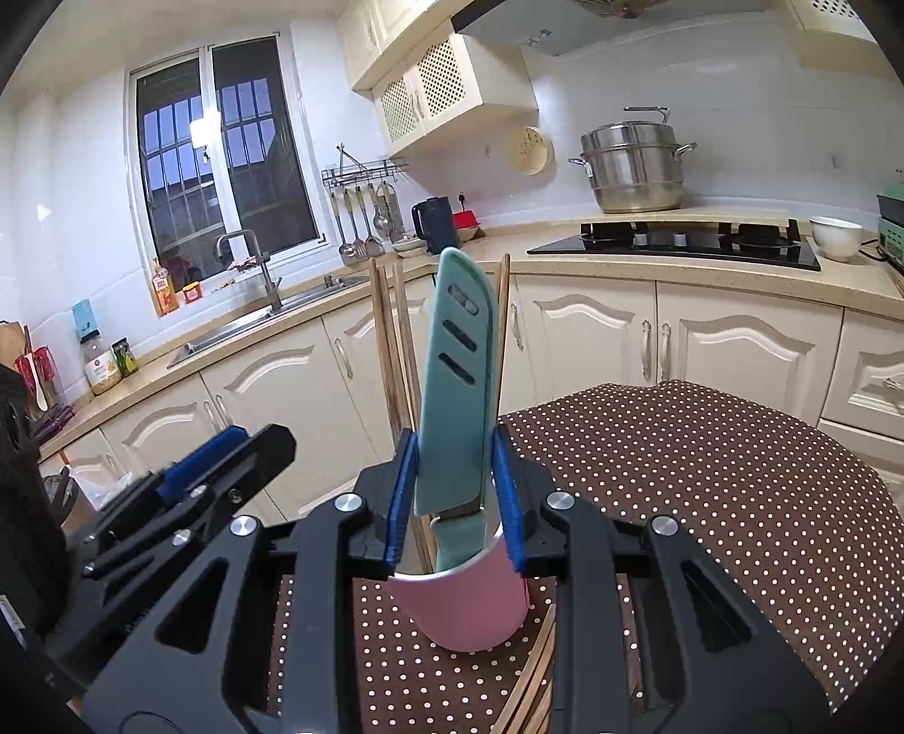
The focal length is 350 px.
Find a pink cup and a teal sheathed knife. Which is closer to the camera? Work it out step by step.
Pink cup: at (469, 607), depth ≈ 13.4 cm
Teal sheathed knife: at (456, 422), depth ≈ 11.0 cm
Comparison: 11.0 < 13.4
Closer to the camera: teal sheathed knife
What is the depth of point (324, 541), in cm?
6.2
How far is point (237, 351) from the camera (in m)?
0.863
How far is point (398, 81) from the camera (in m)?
1.237
